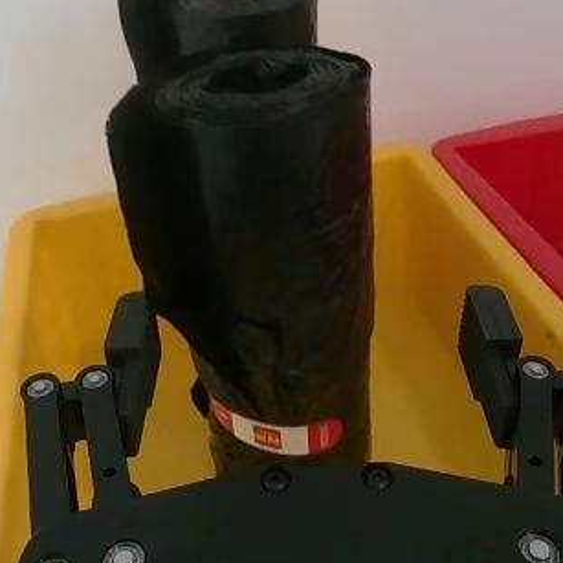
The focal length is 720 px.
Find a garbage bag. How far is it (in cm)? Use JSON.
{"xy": [253, 219], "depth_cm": 14.6}
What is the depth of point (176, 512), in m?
0.11
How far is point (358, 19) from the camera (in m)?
0.32
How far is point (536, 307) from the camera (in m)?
0.23
